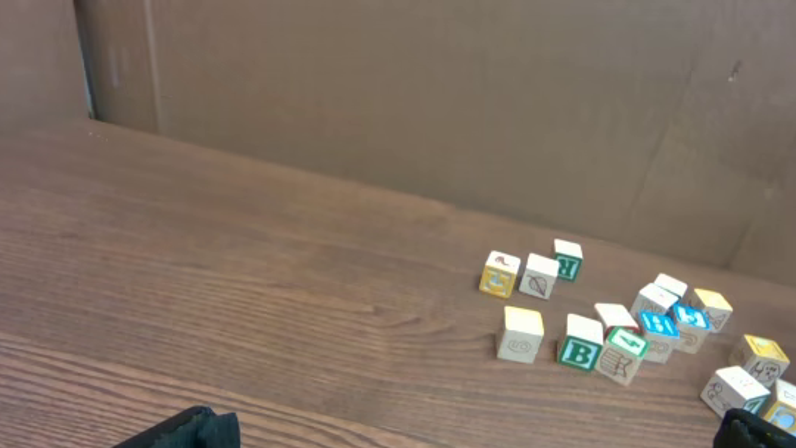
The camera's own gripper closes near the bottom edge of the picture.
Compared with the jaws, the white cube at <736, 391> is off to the right.
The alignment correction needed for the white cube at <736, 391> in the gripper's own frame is 211mm to the right and 171mm down.
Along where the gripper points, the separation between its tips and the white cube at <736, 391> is 212mm.
